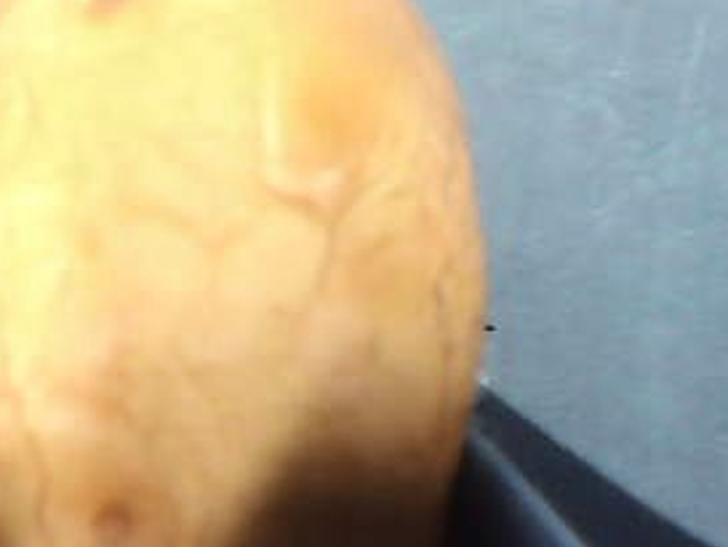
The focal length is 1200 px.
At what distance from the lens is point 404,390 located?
0.097 metres

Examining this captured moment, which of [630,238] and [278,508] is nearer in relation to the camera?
[278,508]

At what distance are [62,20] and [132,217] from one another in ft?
0.060

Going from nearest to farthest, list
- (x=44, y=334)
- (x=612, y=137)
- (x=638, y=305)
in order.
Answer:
(x=44, y=334) < (x=638, y=305) < (x=612, y=137)

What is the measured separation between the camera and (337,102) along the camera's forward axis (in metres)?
0.092

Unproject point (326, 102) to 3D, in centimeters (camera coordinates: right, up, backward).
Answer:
(-0.3, 1.3, -9.2)

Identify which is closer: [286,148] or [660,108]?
[286,148]

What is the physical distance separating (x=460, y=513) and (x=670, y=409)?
0.373 metres

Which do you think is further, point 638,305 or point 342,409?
point 638,305

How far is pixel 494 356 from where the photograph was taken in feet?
1.549

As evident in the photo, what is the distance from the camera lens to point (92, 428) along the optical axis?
8.6cm

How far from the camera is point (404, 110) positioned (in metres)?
0.097

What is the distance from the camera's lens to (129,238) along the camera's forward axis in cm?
8.6

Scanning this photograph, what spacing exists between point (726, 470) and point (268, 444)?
0.408m

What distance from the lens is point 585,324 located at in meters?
0.486

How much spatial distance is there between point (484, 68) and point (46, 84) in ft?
1.502

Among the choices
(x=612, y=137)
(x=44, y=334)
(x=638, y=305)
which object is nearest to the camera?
(x=44, y=334)

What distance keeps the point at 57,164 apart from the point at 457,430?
0.042 metres

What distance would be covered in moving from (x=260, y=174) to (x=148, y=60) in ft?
0.041

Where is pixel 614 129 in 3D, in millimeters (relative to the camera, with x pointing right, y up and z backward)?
(107, 62, -532)

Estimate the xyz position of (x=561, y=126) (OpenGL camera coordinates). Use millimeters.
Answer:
(84, 63, -528)

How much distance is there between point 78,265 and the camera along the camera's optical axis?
85 mm

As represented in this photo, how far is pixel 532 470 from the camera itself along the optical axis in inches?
4.29
